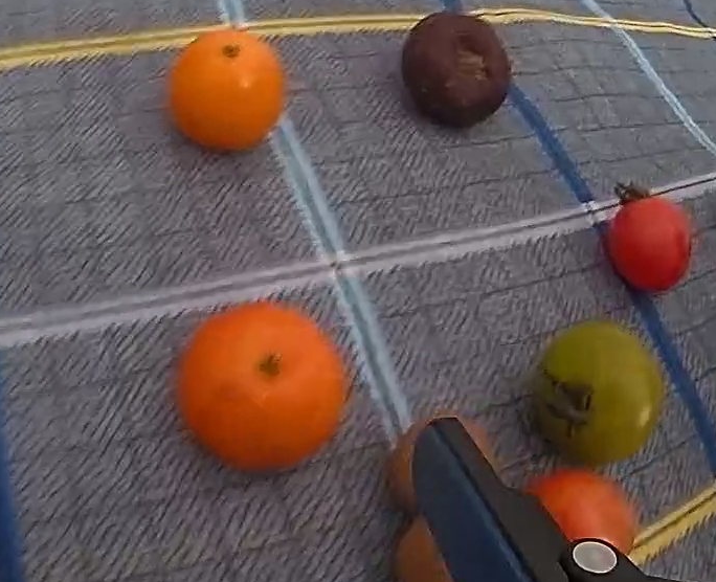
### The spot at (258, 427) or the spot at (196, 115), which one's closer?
the spot at (258, 427)

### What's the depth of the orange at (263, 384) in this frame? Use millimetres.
135 mm

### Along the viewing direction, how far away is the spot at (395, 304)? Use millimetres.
188 mm

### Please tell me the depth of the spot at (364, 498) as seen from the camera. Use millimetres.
157 mm

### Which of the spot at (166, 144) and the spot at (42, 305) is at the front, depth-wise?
the spot at (42, 305)

